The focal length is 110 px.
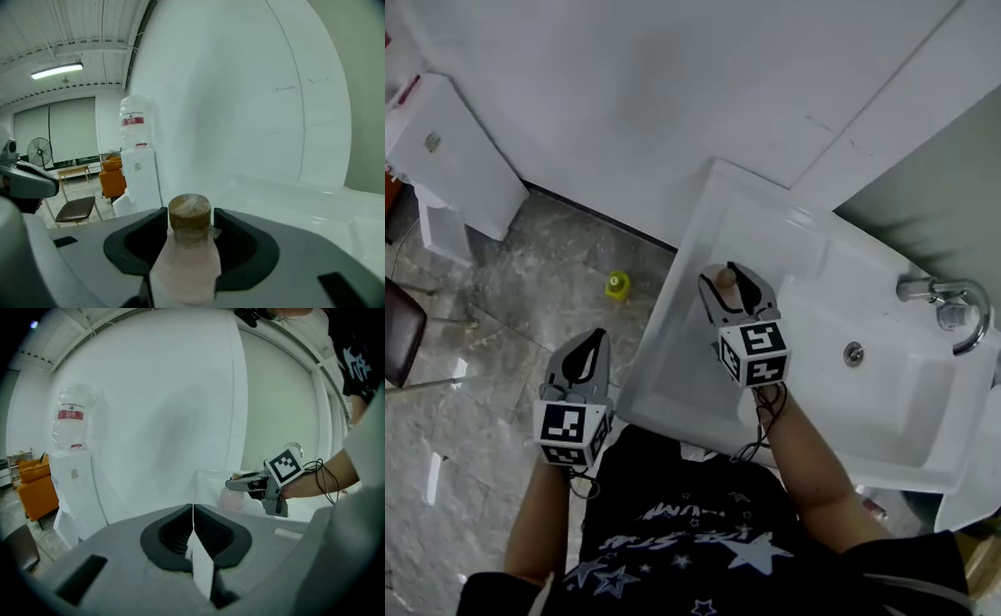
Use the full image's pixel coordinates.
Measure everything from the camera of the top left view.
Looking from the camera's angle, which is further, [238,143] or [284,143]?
[238,143]

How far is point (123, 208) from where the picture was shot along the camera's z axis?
900mm

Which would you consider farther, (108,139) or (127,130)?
(108,139)

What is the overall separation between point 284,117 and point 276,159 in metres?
0.092

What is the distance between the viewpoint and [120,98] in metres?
3.014

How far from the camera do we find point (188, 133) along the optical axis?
19.08 inches

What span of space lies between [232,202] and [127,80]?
393.1 cm

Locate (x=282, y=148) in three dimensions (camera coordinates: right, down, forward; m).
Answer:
(0.191, -0.013, 0.197)

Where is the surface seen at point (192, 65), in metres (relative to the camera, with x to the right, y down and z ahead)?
(0.004, -0.375, 0.392)

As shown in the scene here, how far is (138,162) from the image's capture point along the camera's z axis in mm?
855

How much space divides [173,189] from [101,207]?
157.1 cm

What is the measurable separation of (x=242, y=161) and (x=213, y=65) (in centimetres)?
32.4

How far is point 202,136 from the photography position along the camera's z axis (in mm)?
410

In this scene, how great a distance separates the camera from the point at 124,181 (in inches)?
56.41

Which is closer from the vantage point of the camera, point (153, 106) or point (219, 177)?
point (219, 177)

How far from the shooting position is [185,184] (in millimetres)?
562

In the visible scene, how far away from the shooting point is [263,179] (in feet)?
0.783
